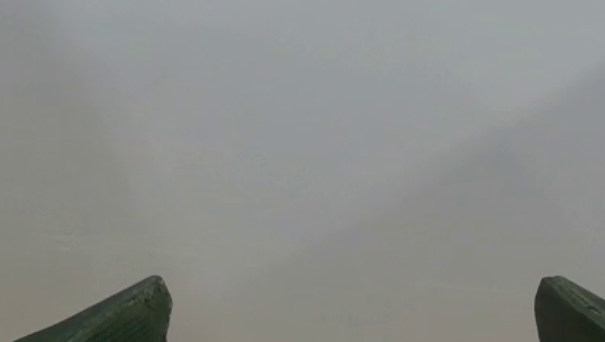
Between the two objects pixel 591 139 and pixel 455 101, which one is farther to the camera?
pixel 591 139

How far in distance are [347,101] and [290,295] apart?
0.213 m

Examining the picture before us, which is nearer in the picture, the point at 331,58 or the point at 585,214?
the point at 331,58

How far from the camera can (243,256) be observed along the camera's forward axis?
0.618 metres

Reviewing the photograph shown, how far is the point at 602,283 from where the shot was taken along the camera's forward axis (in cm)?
71.3

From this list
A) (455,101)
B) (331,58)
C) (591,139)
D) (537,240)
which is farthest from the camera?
(537,240)

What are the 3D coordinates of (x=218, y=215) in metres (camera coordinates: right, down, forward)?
(-0.077, 0.043, 0.595)

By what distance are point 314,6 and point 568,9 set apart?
0.806 feet

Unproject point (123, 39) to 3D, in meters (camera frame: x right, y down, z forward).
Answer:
(-0.140, -0.103, 0.515)

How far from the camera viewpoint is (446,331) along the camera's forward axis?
71.5 centimetres

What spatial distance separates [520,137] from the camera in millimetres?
627

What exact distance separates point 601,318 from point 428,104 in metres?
0.494

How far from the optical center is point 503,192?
65.0 centimetres

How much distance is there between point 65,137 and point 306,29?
220 millimetres

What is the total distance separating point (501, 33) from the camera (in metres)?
0.575

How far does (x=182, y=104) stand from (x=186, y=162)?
0.176 feet

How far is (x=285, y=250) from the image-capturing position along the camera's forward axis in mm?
625

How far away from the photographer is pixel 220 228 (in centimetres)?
60.0

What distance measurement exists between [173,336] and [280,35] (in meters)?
0.321

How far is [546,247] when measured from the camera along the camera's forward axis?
0.695 meters

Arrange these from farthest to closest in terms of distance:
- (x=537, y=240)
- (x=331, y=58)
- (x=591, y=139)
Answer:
(x=537, y=240) > (x=591, y=139) > (x=331, y=58)

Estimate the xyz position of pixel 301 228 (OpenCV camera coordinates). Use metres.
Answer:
(0.000, 0.058, 0.618)

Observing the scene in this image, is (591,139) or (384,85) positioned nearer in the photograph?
(384,85)
